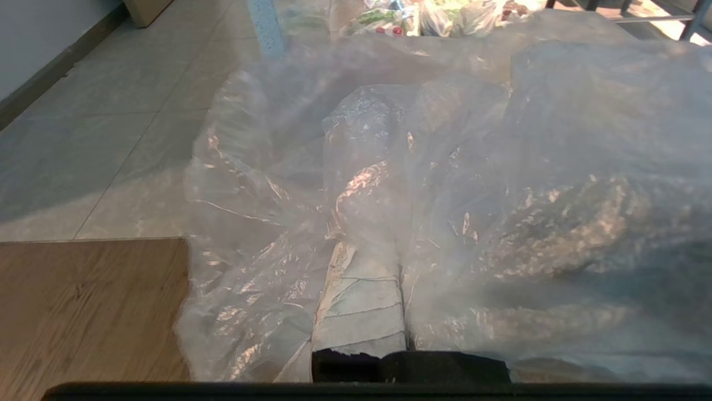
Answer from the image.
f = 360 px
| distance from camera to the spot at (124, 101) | 147.0 cm. |
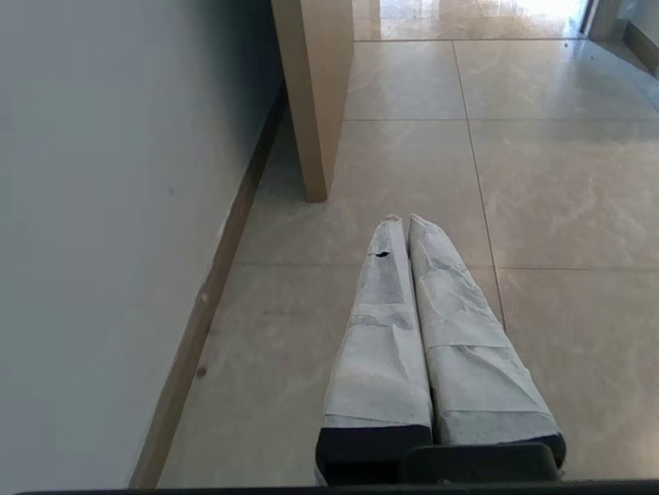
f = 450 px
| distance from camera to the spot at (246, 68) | 119.5 cm. |
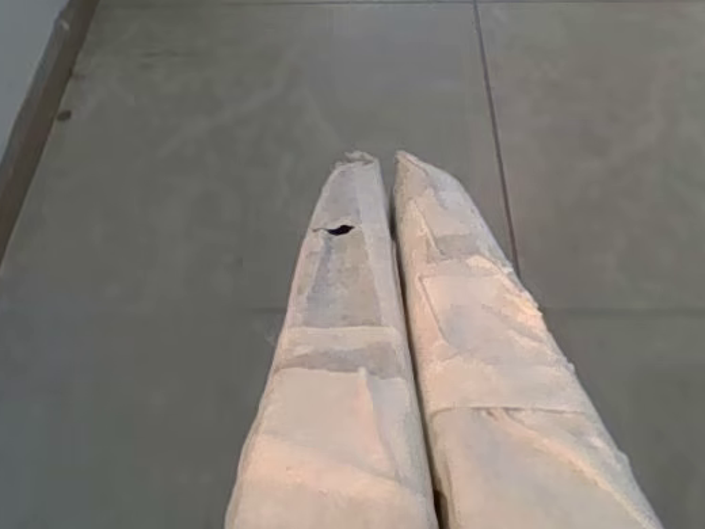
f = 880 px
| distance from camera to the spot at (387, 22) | 134.4 cm. |
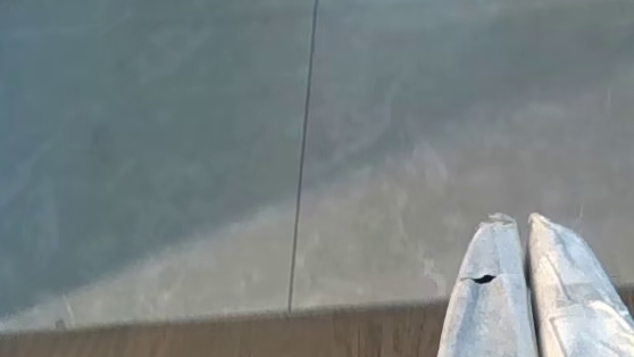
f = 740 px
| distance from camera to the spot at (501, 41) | 120.9 cm. |
